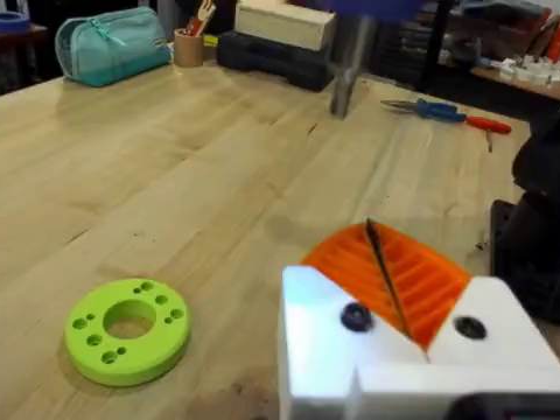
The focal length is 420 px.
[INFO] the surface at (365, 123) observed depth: 74.0 centimeters.
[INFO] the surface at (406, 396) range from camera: 8.5 centimeters.
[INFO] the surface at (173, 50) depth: 89.9 centimeters.
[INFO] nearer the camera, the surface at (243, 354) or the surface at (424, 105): The surface at (243, 354).
